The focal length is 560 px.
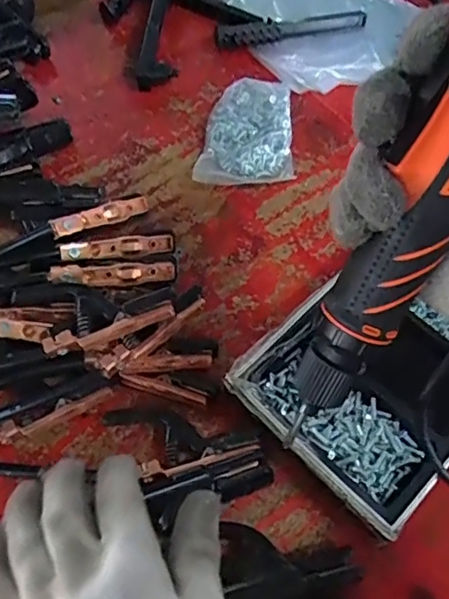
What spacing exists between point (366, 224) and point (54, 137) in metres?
0.389

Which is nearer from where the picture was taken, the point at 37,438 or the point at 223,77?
the point at 37,438

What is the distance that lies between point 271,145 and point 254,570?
374 millimetres

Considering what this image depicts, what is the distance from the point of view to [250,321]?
0.479 meters

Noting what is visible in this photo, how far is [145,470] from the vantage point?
15.76 inches

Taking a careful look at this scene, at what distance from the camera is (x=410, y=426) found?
0.409 metres

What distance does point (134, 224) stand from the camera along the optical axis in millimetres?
518

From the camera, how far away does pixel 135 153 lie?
557 mm

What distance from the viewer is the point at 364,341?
0.277 m

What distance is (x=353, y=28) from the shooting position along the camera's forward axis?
635 mm

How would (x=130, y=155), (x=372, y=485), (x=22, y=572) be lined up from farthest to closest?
(x=130, y=155), (x=372, y=485), (x=22, y=572)

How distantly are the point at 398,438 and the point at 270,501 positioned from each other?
104mm

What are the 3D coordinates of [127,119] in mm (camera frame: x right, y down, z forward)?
(-100, -185, 579)

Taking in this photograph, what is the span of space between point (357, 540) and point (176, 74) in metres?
0.476

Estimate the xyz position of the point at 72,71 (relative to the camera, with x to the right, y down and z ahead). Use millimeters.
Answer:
(-162, -244, 605)

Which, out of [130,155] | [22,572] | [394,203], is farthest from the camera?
[130,155]

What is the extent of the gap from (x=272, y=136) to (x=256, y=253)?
0.401 ft

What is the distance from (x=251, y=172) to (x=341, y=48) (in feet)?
0.701

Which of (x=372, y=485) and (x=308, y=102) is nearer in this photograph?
(x=372, y=485)

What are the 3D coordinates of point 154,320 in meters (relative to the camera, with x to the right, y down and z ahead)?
(-0.052, 0.016, 0.415)

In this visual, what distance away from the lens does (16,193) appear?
48.8 cm

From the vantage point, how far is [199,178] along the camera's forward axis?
527 mm

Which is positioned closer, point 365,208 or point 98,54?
point 365,208
